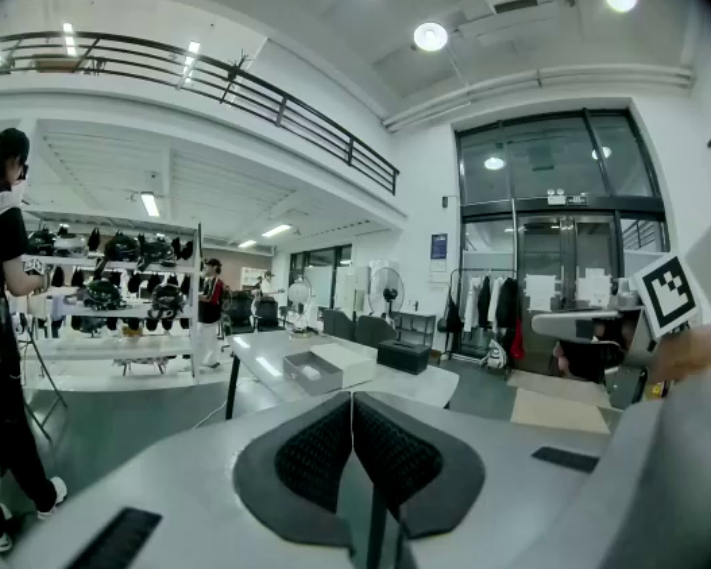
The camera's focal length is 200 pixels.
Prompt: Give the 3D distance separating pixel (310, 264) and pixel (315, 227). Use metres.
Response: 1.18m.

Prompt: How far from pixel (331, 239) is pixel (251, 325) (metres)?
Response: 2.77m.

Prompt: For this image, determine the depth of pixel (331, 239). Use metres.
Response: 5.05m.

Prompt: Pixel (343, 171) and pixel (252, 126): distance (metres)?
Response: 1.27m.

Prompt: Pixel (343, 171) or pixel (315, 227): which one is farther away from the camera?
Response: Pixel (315, 227).

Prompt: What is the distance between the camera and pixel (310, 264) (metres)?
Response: 5.60m.

